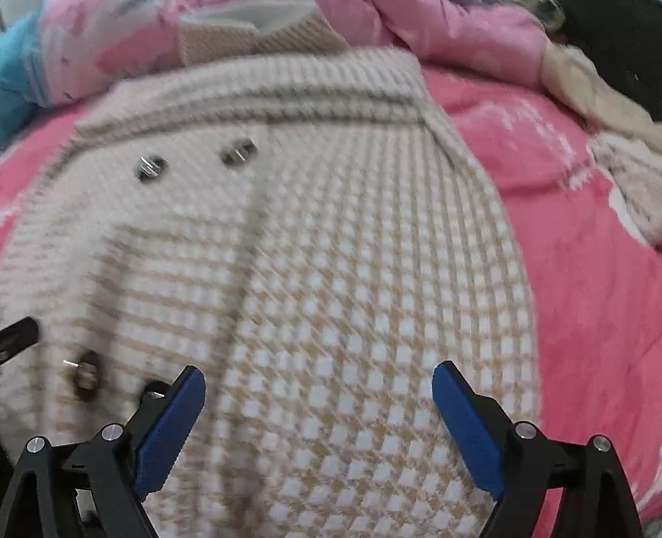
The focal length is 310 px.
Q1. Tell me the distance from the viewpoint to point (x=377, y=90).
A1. 24.7 centimeters

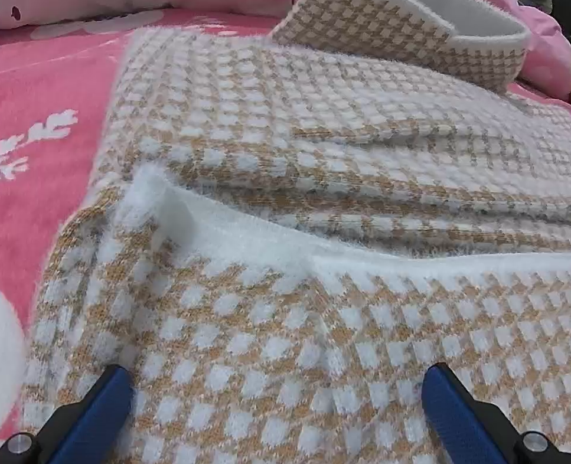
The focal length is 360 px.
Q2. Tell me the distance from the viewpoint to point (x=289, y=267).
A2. 12.7 centimeters

